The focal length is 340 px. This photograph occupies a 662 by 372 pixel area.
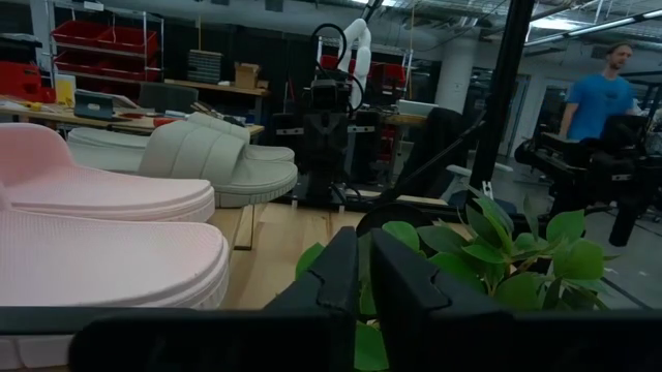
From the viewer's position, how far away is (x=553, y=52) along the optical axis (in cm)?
426.6

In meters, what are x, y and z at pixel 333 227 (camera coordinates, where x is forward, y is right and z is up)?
(0.685, 0.000, -0.078)

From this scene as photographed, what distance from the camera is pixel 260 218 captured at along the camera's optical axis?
0.679 m

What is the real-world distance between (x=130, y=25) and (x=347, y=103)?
4871 mm

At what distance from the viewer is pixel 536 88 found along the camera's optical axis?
170.78 inches

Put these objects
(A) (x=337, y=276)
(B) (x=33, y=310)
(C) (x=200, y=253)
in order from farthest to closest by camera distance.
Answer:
(C) (x=200, y=253)
(B) (x=33, y=310)
(A) (x=337, y=276)

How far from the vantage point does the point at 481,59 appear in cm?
439.8

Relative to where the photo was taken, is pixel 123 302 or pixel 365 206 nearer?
pixel 123 302

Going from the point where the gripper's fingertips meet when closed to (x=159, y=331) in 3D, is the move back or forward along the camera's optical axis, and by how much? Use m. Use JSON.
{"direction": "back", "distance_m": 0.075}

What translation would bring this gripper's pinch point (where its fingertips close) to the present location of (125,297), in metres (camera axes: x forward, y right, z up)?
(0.021, -0.092, -0.023)

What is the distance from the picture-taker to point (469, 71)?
442.5 cm

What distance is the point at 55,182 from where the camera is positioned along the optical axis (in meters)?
0.234

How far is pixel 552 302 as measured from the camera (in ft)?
0.615

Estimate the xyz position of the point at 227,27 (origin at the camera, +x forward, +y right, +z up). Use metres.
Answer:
(4.319, -1.382, 2.107)

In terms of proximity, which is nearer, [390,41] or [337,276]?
[337,276]

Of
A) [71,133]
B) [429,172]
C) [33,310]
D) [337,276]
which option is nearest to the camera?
[337,276]

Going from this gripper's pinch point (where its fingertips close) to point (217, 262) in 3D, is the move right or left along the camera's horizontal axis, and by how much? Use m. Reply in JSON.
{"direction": "left", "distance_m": 0.066}

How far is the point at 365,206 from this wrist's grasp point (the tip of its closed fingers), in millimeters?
693

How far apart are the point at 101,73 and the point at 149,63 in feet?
2.096

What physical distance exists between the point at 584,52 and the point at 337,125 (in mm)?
5152

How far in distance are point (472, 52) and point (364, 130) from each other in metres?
4.494

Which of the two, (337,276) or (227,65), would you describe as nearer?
(337,276)

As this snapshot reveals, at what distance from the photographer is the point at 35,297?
12.5 centimetres

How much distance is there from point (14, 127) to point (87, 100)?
2431 millimetres

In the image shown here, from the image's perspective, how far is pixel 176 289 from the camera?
0.460 feet

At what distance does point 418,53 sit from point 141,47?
3.607 m

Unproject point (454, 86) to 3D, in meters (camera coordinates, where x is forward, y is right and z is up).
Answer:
(4.452, 1.618, 1.379)
